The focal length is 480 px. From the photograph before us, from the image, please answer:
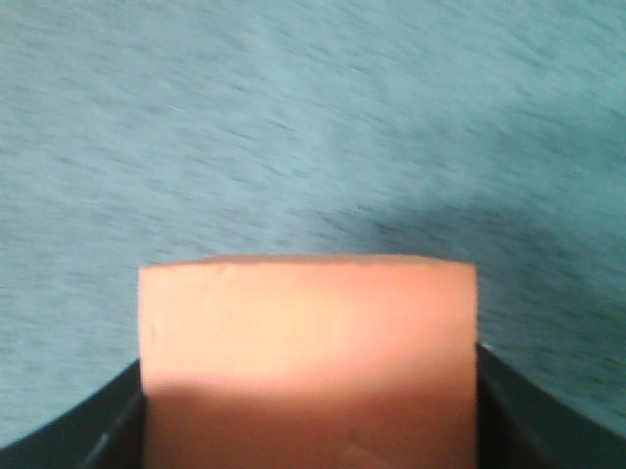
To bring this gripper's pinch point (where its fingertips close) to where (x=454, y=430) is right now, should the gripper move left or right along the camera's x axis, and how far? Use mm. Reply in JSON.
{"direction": "right", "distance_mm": 18}

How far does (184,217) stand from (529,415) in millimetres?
194

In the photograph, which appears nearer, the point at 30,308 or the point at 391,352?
the point at 391,352

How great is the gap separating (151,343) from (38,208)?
0.208 meters

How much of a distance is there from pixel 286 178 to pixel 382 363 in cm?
16.0

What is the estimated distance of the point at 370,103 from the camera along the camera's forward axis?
230mm

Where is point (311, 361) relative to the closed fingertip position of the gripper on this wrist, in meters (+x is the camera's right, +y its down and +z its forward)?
(-0.003, -0.009, -0.036)

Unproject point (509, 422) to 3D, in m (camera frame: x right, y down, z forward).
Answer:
(0.029, 0.029, 0.070)

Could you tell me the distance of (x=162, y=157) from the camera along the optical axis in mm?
246

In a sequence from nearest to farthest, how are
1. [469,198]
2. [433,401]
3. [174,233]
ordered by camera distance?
1. [433,401]
2. [469,198]
3. [174,233]

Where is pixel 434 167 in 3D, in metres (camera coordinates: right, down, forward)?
(0.057, -0.025, 0.219)

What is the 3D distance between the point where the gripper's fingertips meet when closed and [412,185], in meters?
0.122

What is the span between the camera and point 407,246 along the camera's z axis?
0.706 feet

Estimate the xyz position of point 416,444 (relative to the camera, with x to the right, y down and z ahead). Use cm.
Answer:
(1.4, 3.0, 6.6)

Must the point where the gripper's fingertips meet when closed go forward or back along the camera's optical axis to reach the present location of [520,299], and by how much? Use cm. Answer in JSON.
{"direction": "forward", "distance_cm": 8.5}

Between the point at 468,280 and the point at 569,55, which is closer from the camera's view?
the point at 468,280

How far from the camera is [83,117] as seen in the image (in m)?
0.258

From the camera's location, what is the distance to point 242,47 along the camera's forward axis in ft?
0.814

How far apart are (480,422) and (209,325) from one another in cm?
4.8

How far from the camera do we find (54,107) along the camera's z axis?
0.864 feet

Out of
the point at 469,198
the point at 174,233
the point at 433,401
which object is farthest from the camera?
the point at 174,233

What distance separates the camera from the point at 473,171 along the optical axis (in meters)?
0.215

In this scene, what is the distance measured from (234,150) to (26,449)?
0.615 ft

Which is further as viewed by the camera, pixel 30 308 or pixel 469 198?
pixel 30 308

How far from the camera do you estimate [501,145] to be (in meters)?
0.215

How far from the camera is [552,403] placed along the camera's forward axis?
73 mm

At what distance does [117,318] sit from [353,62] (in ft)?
0.554
